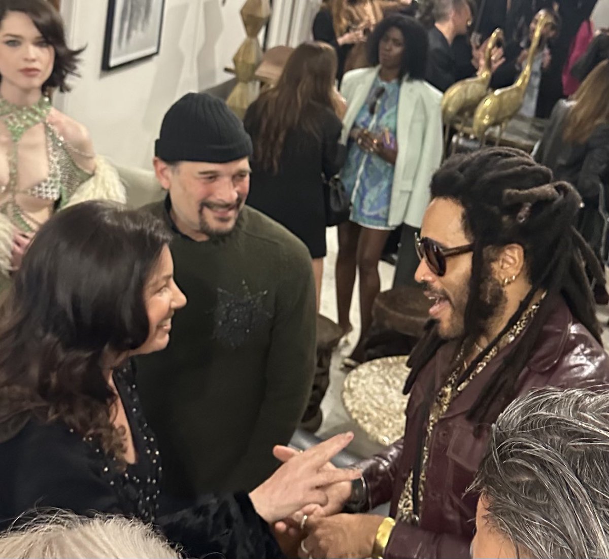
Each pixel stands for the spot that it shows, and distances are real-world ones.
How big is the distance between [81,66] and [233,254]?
182 centimetres

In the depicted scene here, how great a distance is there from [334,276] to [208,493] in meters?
3.01

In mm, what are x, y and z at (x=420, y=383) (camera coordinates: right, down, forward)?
(276, 248, 1639)

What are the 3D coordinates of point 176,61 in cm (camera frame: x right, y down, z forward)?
(-83, -142, 447)

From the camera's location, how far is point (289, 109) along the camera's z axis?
332cm

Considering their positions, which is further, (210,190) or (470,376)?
(210,190)

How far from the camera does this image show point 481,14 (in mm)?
5094

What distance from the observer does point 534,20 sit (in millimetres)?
5031

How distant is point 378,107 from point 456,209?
2.39m

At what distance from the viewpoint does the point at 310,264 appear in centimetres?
202

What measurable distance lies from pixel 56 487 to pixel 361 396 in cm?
162

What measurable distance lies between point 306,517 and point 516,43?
14.7ft

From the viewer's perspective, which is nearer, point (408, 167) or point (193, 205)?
point (193, 205)

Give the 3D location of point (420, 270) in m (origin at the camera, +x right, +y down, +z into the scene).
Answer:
(0.26, -0.02, 1.54)

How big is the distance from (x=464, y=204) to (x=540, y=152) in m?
2.66

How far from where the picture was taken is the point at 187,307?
6.33 ft

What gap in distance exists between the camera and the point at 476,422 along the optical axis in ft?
4.57

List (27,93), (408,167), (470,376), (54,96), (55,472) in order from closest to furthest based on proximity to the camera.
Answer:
(55,472) → (470,376) → (27,93) → (54,96) → (408,167)

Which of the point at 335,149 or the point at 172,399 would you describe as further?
the point at 335,149

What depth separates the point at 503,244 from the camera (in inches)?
55.2

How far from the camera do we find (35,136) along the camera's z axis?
2.37m

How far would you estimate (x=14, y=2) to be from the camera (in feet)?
7.16

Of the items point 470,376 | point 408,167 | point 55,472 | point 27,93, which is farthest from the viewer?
point 408,167
